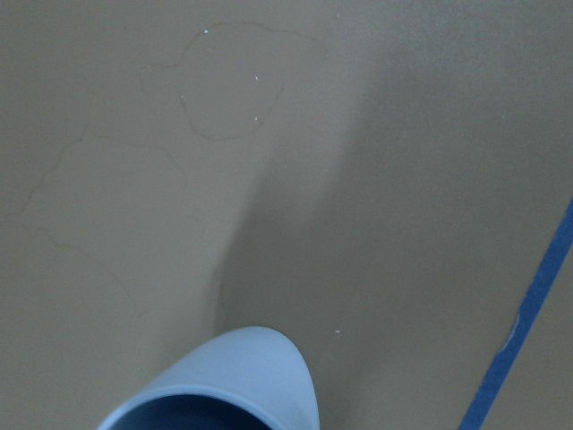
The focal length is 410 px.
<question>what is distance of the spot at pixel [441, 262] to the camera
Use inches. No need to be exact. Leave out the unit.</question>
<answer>9</answer>
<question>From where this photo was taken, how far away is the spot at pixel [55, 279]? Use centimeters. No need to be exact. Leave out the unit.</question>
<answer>25</answer>
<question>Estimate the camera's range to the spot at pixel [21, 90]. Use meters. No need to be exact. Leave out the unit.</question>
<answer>0.25</answer>
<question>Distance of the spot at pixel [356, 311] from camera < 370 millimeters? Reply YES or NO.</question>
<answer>YES</answer>
